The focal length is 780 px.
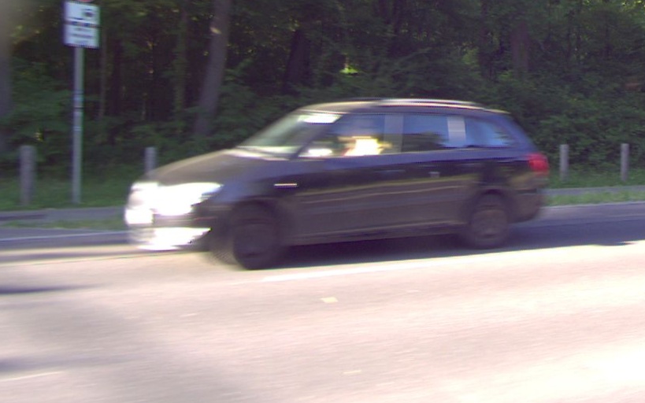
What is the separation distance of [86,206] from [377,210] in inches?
232

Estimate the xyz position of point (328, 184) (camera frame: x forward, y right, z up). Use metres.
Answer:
(7.49, 0.08, 0.15)

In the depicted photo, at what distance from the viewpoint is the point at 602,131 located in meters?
18.5

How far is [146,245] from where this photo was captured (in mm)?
8196

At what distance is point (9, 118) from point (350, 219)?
34.4ft

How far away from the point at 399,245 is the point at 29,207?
656 centimetres

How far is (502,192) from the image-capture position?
8044mm

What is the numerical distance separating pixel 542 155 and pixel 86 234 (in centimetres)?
487

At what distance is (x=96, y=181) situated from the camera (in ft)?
51.4

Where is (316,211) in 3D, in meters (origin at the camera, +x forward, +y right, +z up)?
(7.54, -0.02, -0.09)

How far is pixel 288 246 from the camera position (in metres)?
8.08

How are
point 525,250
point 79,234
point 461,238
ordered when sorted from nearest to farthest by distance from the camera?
1. point 525,250
2. point 461,238
3. point 79,234

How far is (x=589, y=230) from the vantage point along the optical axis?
8.62 m

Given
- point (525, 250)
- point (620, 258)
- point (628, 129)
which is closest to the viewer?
point (620, 258)

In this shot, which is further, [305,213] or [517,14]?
[517,14]

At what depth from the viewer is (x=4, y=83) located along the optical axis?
1612 centimetres

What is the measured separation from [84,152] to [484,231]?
1182 cm

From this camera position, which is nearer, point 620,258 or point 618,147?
point 620,258

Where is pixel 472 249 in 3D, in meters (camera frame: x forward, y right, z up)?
(7.57, 1.47, -0.47)

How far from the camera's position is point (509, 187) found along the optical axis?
8057 millimetres

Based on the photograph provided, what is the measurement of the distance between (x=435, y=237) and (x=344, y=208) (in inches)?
49.7

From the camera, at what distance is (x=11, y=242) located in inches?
335

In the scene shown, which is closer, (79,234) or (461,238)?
(461,238)
